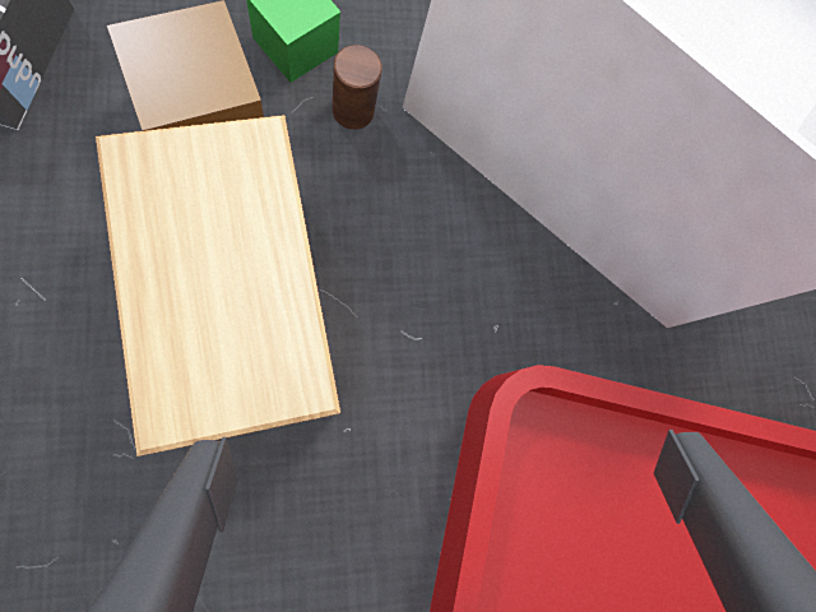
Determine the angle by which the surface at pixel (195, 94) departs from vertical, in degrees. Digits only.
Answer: 90
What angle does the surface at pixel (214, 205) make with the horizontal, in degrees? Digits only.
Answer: 0
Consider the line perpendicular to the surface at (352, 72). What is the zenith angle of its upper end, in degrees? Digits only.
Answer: 0
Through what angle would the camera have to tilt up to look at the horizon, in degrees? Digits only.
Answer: 76
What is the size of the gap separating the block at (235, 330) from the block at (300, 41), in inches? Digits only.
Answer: 2
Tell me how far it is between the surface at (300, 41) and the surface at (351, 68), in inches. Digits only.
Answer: 1
